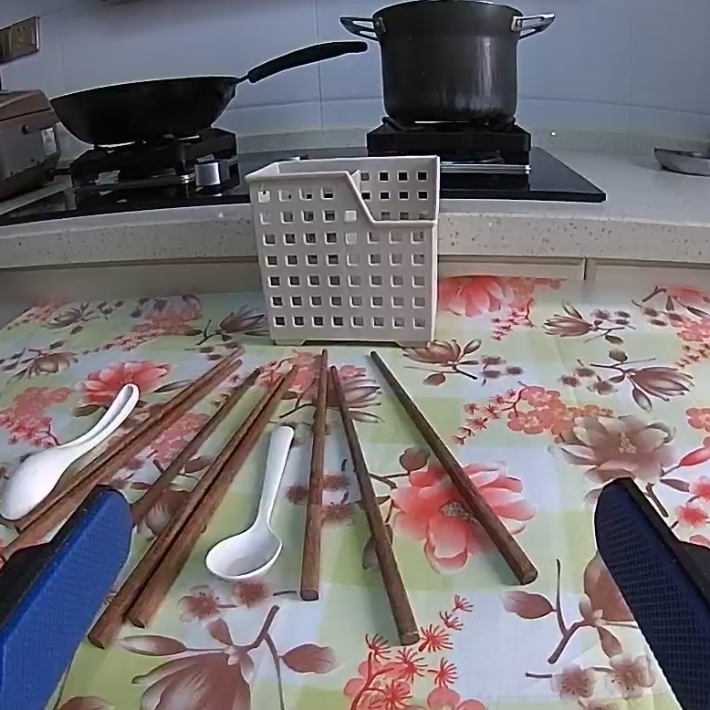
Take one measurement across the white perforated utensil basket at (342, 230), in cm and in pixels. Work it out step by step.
Physical size ≈ 14.2 cm
Edge pixels: (257, 250), (436, 250)
Size in the image = 436 − 257 = 179 px
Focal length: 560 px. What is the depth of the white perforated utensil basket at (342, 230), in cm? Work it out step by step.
Distance from the camera = focal length × physical size ÷ size in the image = 560 × 14.2 ÷ 179 = 44.4 cm
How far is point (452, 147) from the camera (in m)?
0.674
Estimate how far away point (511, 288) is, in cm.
53.1
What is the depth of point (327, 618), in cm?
22.5
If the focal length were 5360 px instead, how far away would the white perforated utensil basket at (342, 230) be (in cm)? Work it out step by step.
Distance from the camera = focal length × physical size ÷ size in the image = 5360 × 14.2 ÷ 179 = 425.2 cm
